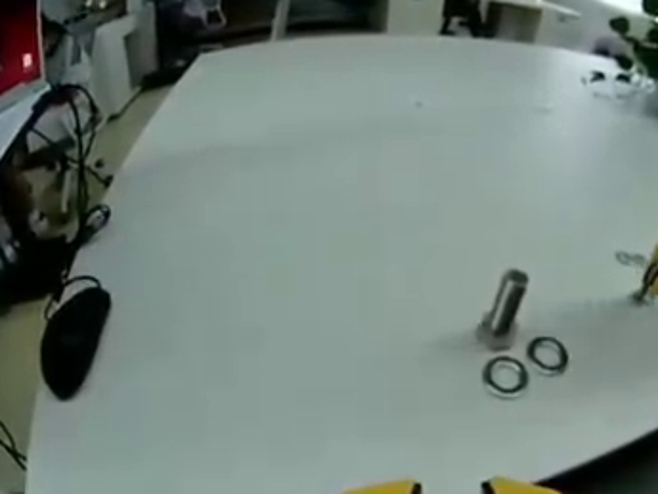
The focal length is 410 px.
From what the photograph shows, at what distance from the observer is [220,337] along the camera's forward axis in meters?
0.328

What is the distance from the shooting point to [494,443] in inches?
9.27

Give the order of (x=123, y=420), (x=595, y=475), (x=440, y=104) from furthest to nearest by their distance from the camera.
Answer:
(x=440, y=104) → (x=123, y=420) → (x=595, y=475)

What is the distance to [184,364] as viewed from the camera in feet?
1.025

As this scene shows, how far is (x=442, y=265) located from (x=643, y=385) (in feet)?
0.702

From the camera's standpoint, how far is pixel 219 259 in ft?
1.310

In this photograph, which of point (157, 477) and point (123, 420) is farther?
point (123, 420)

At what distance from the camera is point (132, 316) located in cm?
35.7

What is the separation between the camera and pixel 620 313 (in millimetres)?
302

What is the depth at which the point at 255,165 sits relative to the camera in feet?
1.740

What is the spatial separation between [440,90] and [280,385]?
2.070 feet

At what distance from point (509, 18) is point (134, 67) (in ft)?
10.750

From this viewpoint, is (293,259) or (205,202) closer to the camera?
(293,259)

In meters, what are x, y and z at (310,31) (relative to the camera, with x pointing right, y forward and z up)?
(-0.321, 3.789, 2.209)

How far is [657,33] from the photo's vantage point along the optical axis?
65.5 cm

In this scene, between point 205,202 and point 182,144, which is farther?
point 182,144

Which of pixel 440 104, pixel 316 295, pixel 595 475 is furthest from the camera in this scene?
pixel 440 104

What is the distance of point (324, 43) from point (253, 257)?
0.861 m

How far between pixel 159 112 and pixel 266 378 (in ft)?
2.179

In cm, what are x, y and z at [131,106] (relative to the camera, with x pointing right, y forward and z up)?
(-178.8, 308.5, 123.1)

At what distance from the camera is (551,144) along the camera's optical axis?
55.0 cm

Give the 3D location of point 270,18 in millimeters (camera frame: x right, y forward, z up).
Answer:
(-767, 3792, 2395)

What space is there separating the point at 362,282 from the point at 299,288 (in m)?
0.057
